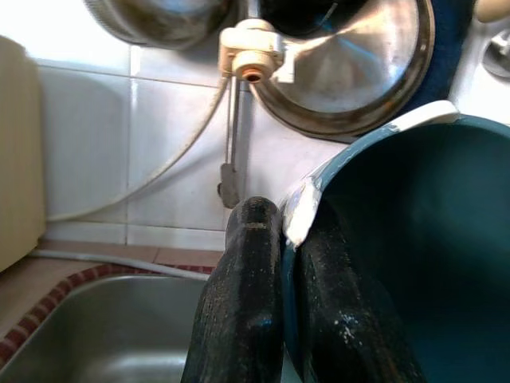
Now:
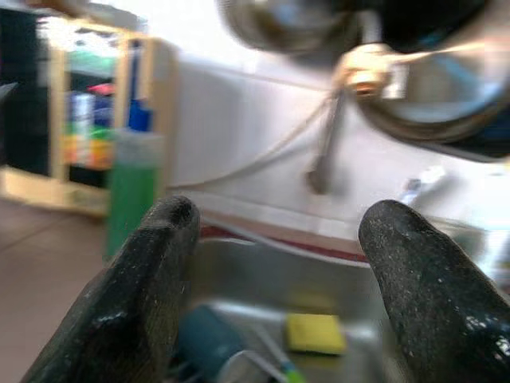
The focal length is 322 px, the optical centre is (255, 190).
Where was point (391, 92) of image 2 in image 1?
[282, 76]
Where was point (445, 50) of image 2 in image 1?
[342, 32]
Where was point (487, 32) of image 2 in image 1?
[381, 10]
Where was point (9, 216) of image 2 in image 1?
out of view
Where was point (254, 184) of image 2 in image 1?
[157, 205]
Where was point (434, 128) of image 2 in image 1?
[346, 119]
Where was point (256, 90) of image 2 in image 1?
[143, 94]
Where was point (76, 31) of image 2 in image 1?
out of view
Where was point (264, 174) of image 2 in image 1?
[168, 191]
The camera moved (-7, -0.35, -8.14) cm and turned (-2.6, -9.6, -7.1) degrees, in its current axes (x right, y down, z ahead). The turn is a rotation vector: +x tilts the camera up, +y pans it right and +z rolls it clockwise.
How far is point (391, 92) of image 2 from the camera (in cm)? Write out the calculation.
Match in image 1: (282, 76)
Lens distortion: small
Corrected for the turn = (282, 76) rotated by (2.6, 9.6, 7.1) degrees = (354, 63)
Parallax in x = 354 − 391 = -37 px
Pixels from centre = 354 − 255 = 99 px
Depth = (focal length × move right − pixels from centre × move ahead) ÷ parallax = (322 × (-7) − 99 × (-8.14)) ÷ (-37) = (-2254 − (-805.86)) ÷ (-37) = -1448.14 ÷ (-37) = 39.1 cm
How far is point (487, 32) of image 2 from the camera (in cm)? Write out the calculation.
Match in image 1: (381, 10)
Lens distortion: small
Corrected for the turn = (381, 10) rotated by (2.6, 9.6, 7.1) degrees = (479, -5)
Parallax in y = -5 − 32 = -37 px
Pixels from centre = -5 − 190 = -195 px
Depth = (focal length × move down − pixels from centre × move ahead) ÷ parallax = (322 × (-0.35) − (-195) × (-8.14)) ÷ (-37) = (-112.7 − 1587.3) ÷ (-37) = -1700 ÷ (-37) = 45.9 cm
